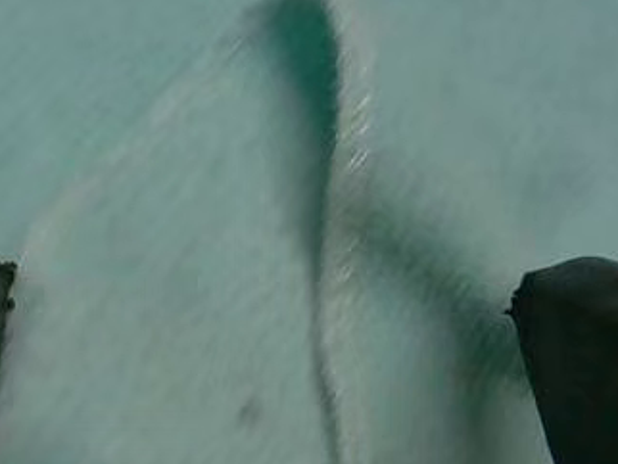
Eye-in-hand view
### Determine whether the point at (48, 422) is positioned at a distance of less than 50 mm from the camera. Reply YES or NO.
NO.

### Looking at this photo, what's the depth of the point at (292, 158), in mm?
That's 113 mm.

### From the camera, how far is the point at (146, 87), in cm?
About 11.6 cm.

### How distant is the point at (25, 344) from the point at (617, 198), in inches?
Looks like 3.9 in.

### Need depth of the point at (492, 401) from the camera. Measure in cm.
The depth is 10.7 cm.

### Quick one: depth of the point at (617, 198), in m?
The point at (617, 198) sits about 0.141 m away.

